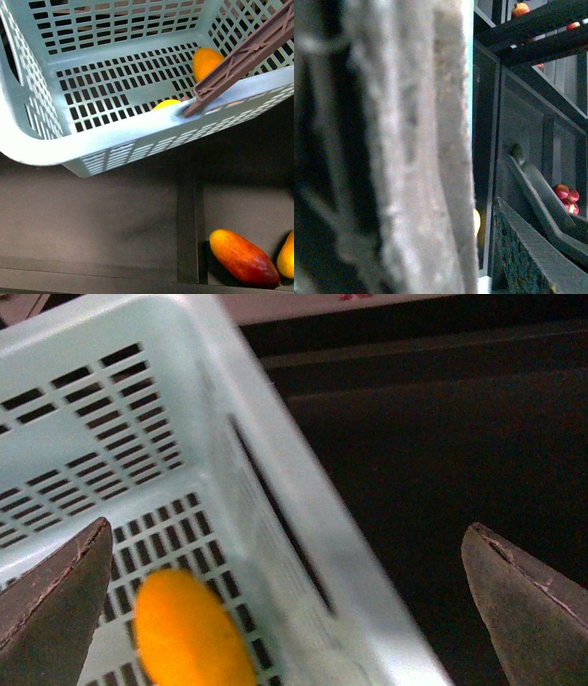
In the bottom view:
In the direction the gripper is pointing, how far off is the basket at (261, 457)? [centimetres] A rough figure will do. 7 centimetres
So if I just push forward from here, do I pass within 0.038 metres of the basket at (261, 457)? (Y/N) Y
